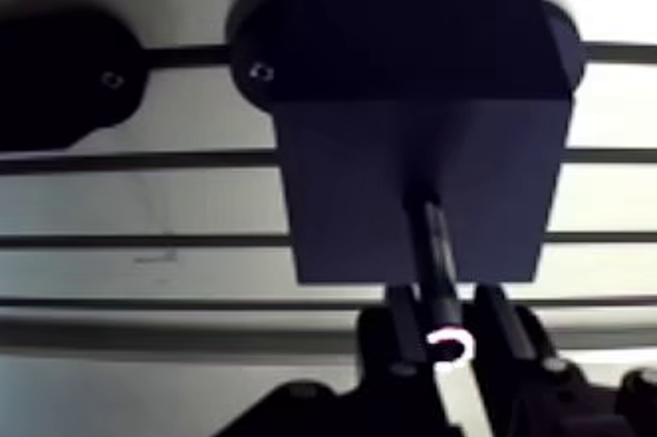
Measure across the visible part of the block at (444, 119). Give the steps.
True size ≈ 7.4 cm
Edge pixels: (272, 119), (570, 119)
Size in the image = 570 - 272 = 298 px
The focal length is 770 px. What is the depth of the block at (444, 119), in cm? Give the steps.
Depth = focal length · true size / size in the image = 770 · 7.4 / 298 = 19.1 cm
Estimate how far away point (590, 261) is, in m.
0.332
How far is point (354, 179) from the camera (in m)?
0.201
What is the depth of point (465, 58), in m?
0.187
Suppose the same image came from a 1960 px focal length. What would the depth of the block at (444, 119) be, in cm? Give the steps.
Depth = focal length · true size / size in the image = 1960 · 7.4 / 298 = 48.7 cm
